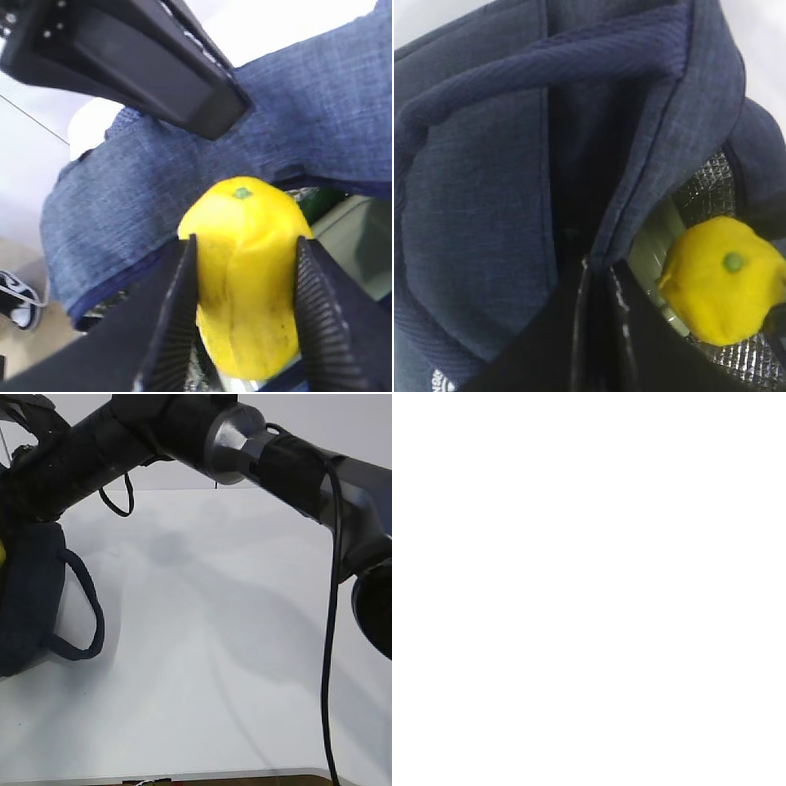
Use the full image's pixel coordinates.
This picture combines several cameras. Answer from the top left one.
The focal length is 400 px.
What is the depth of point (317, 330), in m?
0.091
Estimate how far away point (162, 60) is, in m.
0.125
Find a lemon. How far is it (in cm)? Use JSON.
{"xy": [243, 269], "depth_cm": 11.0}
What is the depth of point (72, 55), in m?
0.120
